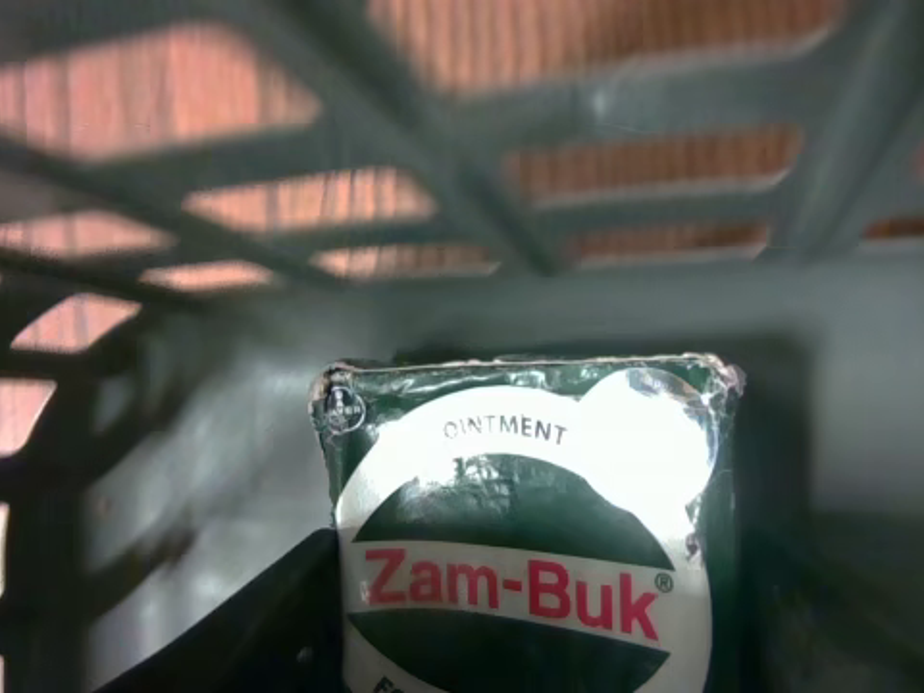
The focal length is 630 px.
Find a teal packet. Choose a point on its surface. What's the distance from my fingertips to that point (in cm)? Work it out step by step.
Where the fingertips would meet: at (517, 568), depth ≈ 9.5 cm
Teal packet: at (530, 474), depth ≈ 8.5 cm
Forward = object depth - fingertip depth = 8.5 - 9.5 = -1.0 cm
Right of the fingertips ≈ 0.2 cm
Down from the fingertips ≈ -1.7 cm
Total distance = sqrt(forward^2 + right^2 + down^2) = sqrt((-1.0)^2 + 0.2^2 + (-1.7)^2) = 2.0 cm
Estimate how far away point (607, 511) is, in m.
0.082
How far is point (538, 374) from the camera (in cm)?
8.6
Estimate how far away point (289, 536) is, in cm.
12.2
